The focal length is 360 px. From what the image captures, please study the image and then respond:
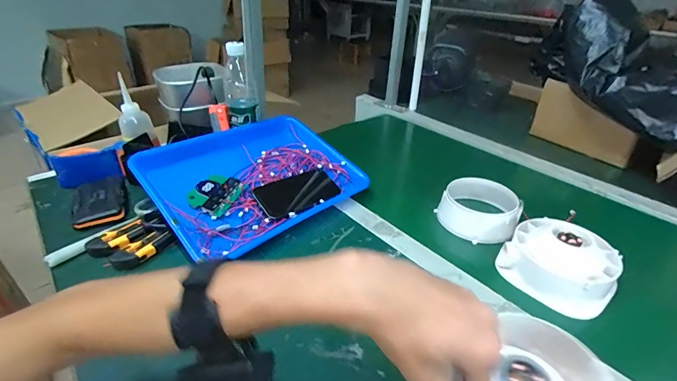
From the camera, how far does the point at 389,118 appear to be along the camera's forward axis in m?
1.05

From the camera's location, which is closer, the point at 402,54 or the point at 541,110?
the point at 541,110

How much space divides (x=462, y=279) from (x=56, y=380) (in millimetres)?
1211

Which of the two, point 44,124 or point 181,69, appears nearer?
point 181,69

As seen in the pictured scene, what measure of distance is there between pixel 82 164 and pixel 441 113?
920 mm

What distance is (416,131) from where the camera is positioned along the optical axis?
1076 mm

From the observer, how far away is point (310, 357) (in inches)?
15.38

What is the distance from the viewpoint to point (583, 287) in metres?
0.45

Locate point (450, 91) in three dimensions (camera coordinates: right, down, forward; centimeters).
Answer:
(34.1, -30.1, 111.4)

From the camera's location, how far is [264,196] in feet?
2.08

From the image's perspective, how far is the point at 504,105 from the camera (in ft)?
3.49

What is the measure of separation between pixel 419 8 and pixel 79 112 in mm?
1014

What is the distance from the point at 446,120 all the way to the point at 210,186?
2.547 feet

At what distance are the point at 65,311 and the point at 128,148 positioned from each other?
1.502 ft

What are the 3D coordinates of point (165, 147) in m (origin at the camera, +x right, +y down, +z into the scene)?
(-0.282, -0.070, 0.595)

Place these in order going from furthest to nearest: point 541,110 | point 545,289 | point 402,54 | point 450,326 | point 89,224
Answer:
point 402,54, point 541,110, point 89,224, point 545,289, point 450,326

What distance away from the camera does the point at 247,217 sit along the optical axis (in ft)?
1.86

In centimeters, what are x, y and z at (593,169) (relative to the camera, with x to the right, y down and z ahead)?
(57.1, -4.6, 81.6)

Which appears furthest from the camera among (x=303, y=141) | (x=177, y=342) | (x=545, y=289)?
(x=303, y=141)

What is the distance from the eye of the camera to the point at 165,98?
0.74 metres

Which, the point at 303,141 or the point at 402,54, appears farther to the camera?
the point at 402,54

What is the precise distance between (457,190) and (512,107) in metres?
0.55

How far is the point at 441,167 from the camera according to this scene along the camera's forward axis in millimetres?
1107
